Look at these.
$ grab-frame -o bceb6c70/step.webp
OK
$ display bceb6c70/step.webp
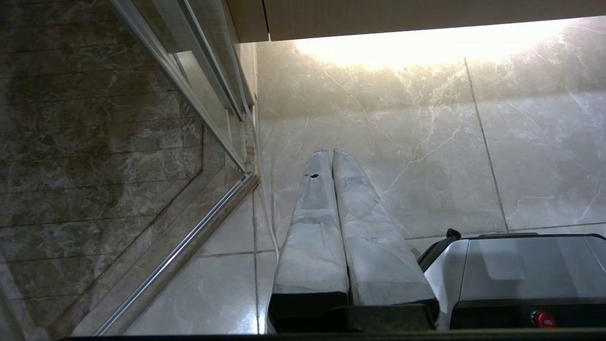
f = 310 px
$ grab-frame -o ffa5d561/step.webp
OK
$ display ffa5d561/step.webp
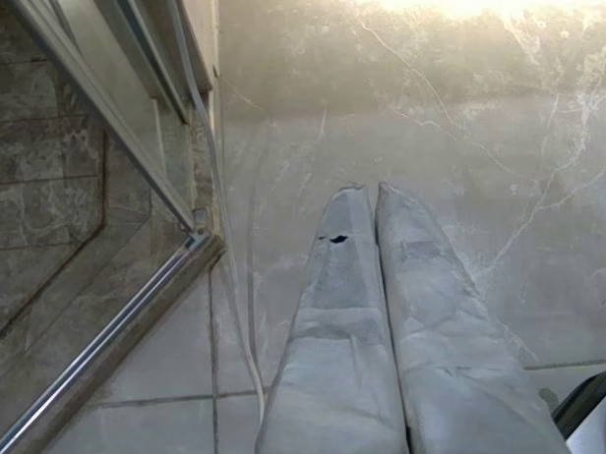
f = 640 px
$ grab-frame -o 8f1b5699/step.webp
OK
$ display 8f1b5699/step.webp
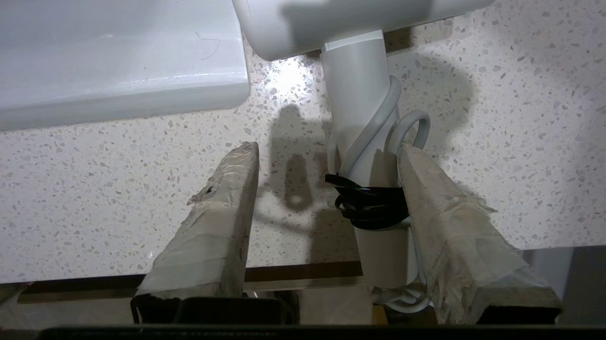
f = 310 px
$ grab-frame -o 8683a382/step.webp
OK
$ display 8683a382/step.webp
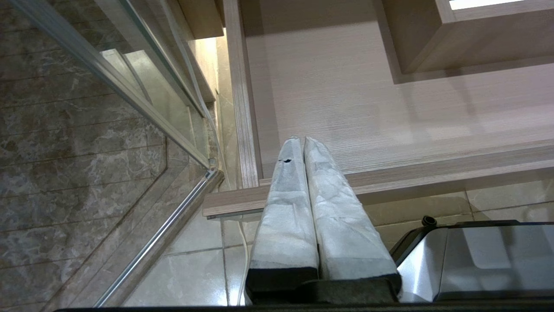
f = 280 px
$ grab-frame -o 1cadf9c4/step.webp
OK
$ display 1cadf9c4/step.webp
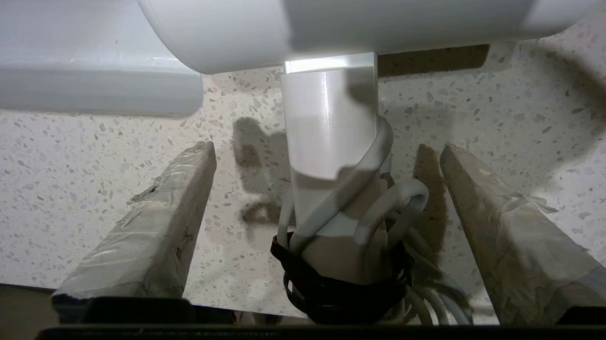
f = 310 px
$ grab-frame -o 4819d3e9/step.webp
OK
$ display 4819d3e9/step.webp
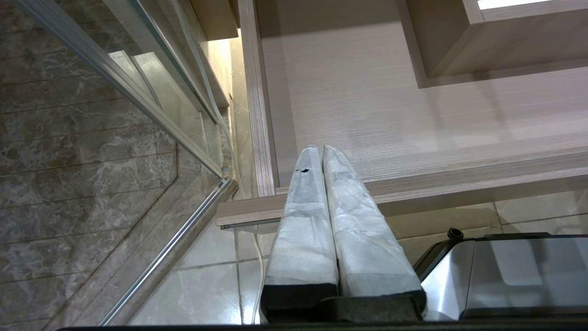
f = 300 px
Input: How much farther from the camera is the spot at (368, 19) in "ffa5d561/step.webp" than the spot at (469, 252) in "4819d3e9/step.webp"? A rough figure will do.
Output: 16 in
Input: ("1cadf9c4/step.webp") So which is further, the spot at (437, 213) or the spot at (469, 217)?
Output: the spot at (437, 213)
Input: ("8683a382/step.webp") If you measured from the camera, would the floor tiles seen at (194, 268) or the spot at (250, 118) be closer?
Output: the spot at (250, 118)
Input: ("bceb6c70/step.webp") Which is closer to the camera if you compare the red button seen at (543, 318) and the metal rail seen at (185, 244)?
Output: the red button
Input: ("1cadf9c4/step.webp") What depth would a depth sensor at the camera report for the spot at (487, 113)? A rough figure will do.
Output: roughly 6 in
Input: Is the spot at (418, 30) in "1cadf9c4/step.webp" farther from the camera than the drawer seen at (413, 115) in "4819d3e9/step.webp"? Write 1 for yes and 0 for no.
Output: 0
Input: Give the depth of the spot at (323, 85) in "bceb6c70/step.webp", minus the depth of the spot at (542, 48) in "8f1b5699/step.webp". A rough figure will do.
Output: 24 in
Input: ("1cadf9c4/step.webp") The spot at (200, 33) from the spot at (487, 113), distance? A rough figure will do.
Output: roughly 5 in
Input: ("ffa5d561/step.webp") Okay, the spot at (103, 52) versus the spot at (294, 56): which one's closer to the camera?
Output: the spot at (103, 52)
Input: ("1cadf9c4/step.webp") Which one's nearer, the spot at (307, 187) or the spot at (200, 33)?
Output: the spot at (200, 33)
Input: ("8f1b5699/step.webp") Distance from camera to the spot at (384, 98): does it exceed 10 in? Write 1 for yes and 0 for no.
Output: 0
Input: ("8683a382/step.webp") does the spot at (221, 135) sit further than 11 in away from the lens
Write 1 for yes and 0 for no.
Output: 1
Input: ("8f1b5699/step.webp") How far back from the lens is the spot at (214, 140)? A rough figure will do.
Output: roughly 9 in
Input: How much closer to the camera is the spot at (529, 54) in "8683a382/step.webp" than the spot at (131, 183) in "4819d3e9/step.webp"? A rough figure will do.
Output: 8 in
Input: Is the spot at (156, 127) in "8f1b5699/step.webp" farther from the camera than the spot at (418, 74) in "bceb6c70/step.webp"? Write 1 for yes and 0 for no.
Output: 0
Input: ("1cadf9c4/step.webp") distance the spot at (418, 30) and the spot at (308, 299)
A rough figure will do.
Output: roughly 4 in
